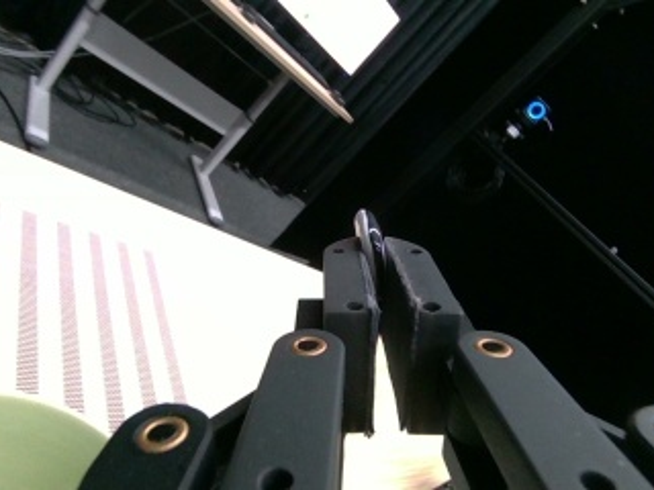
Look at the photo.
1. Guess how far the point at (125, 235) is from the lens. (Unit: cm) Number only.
36.7
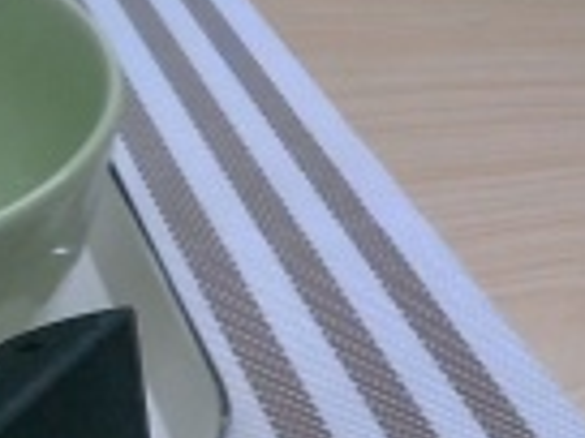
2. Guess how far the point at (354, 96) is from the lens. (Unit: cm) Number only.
32.9
